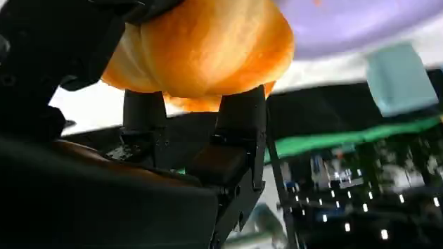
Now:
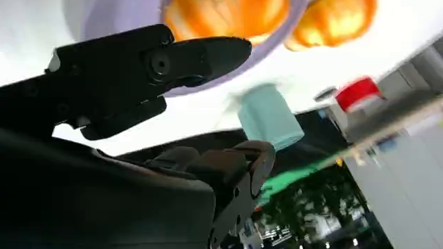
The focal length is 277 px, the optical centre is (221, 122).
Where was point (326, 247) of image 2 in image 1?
[400, 200]
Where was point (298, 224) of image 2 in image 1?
[374, 172]
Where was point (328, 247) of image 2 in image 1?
[402, 200]
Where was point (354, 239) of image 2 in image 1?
[435, 198]
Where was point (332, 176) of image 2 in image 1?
[426, 130]
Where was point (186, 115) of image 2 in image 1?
[308, 67]
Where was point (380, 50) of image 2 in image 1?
out of view
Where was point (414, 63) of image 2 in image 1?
out of view
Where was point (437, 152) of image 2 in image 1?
out of view
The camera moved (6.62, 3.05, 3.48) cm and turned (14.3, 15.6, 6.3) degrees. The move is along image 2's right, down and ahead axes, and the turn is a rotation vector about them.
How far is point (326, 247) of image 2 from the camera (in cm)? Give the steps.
Match in image 1: (400, 200)
Lens distortion: small
With the camera's turn undone = (400, 200) rotated by (-14.3, -15.6, -6.3) degrees = (328, 249)
Parallax in x = 328 - 326 = 2 px, too small to triangulate
Depth ≈ 412.4 cm
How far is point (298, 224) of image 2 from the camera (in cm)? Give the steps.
Match in image 1: (374, 172)
Lens distortion: small
With the camera's turn undone = (374, 172) rotated by (-14.3, -15.6, -6.3) degrees = (301, 226)
Parallax in x = 301 - 298 = 3 px, too small to triangulate
Depth ≈ 403.5 cm
